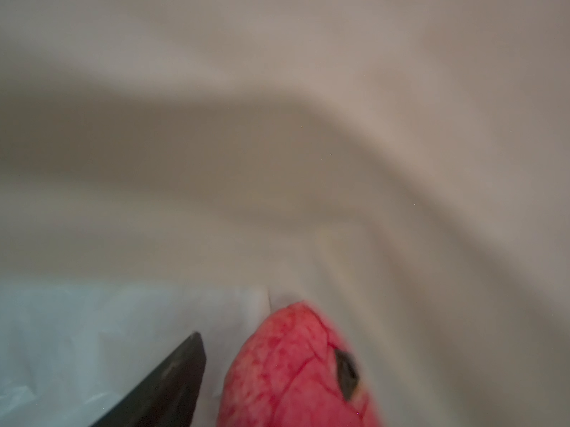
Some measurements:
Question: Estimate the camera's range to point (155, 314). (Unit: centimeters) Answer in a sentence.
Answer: The distance between the lens and point (155, 314) is 12.2 centimeters.

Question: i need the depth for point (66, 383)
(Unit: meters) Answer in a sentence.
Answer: The estimated depth of point (66, 383) from the camera is 0.108 meters.

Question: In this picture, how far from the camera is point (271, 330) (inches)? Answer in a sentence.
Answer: From the lens, point (271, 330) is about 4.0 inches away.

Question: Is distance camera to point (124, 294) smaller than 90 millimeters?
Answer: no

